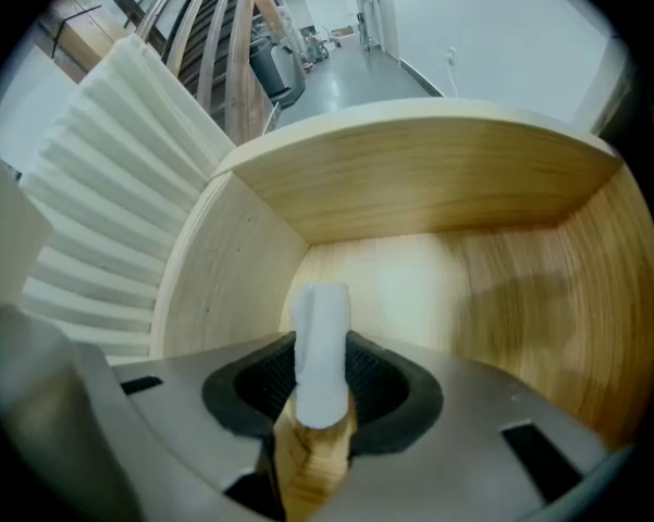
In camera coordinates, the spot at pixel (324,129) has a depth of 5 centimeters.
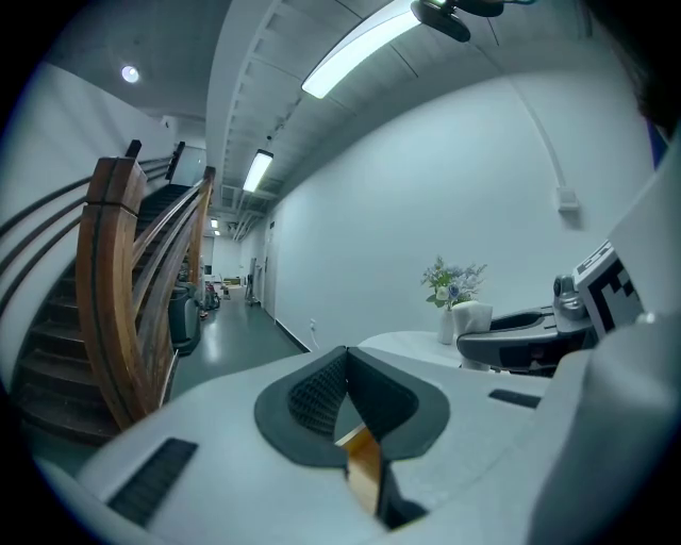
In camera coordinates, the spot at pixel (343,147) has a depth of 139 centimeters.
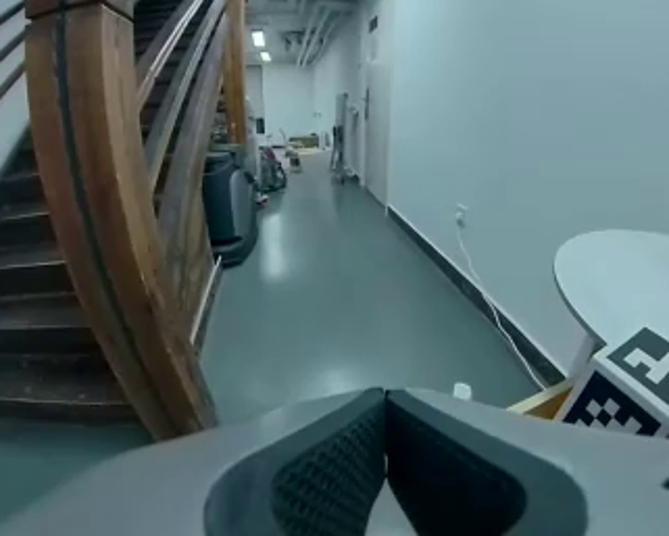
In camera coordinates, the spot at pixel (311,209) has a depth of 295 centimeters.
